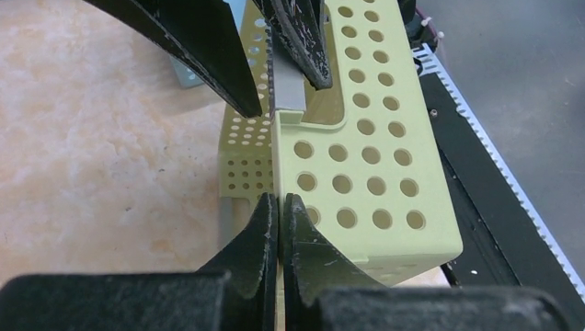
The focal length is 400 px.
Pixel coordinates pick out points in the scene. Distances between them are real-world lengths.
Can you estimate how far pixel (62, 145) is from pixel (144, 132)? Tell me briefly.
About 9.8 cm.
Which lies at the greater depth: pixel (584, 68) or pixel (150, 163)? Tell me briefly.
Pixel (584, 68) is farther.
Estimate, in the real 3D scene, the distance from pixel (487, 123) to pixel (360, 207). Tell me briefly.
My estimate is 41.8 cm.
